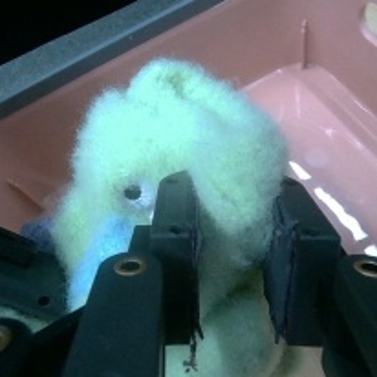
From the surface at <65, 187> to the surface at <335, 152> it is 197 mm.
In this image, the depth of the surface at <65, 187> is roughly 301 mm.
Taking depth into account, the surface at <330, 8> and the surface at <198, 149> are 217 mm apart.
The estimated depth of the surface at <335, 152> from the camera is 267 mm.
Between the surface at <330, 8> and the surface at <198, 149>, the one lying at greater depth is the surface at <330, 8>.
